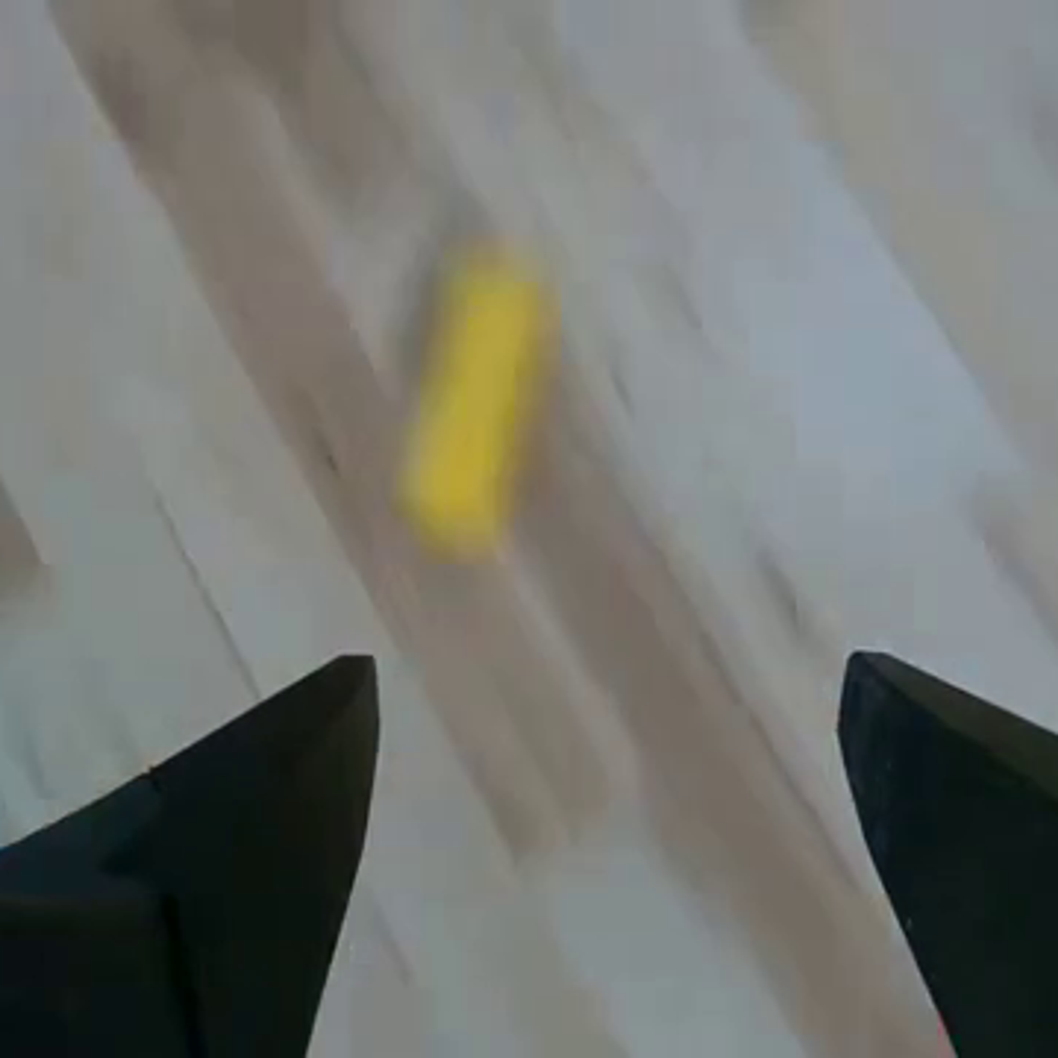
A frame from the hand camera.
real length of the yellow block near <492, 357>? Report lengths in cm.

8.6 cm.

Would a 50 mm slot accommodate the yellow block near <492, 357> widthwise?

Yes.

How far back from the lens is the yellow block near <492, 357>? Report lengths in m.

0.261 m.

